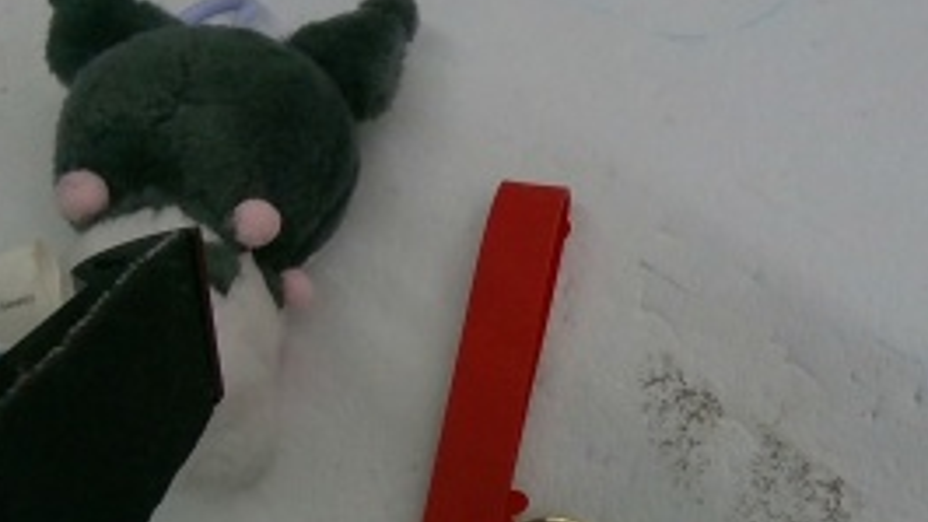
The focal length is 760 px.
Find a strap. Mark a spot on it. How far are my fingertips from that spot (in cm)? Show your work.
Where the fingertips would meet: at (553, 267), depth ≈ 11.2 cm
Strap: at (464, 516), depth ≈ 15.5 cm
Ahead = object depth − fingertip depth = 15.5 − 11.2 = 4.3 cm
Right of the fingertips ≈ -1.5 cm
Down from the fingertips ≈ 5.3 cm
Straight-line distance = √(ahead² + right² + down²) = √(4.3² + (-1.5)² + 5.3²) = 7.0 cm
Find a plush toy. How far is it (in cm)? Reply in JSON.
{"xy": [211, 110], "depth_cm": 15.4}
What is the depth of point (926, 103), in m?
0.20
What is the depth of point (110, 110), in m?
0.15
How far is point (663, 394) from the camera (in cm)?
17.0
